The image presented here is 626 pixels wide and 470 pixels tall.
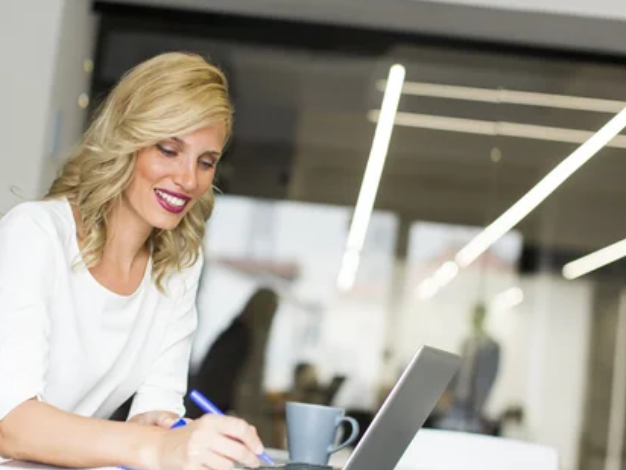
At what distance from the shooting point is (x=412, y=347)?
185 inches

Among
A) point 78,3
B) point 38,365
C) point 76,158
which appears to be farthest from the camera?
point 78,3

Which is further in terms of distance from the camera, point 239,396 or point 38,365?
point 239,396

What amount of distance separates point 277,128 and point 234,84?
0.88ft

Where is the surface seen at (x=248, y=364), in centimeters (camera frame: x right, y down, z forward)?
(-27, 55, 469)

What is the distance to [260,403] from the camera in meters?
4.65

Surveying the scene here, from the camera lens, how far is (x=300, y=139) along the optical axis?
4777 millimetres

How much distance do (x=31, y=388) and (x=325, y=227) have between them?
3.33m

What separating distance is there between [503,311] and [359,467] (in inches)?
134

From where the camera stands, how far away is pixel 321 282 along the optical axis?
473 centimetres

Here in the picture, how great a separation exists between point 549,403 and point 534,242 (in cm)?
69

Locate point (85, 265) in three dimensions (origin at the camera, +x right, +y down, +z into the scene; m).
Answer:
(-0.37, 0.05, 1.77)

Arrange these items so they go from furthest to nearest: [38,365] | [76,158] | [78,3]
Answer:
1. [78,3]
2. [76,158]
3. [38,365]

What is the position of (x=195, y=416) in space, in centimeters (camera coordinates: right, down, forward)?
(-49, 76, 459)

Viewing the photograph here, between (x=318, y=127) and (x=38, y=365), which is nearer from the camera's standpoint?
(x=38, y=365)

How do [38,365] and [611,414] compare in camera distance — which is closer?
[38,365]

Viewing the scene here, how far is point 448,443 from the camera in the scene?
2.70 meters

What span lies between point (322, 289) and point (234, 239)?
1.43ft

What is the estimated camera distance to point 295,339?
4705 mm

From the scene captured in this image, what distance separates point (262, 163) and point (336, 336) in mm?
809

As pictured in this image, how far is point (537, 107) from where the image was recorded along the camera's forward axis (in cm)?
482

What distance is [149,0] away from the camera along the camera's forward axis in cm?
464

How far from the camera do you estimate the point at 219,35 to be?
480cm
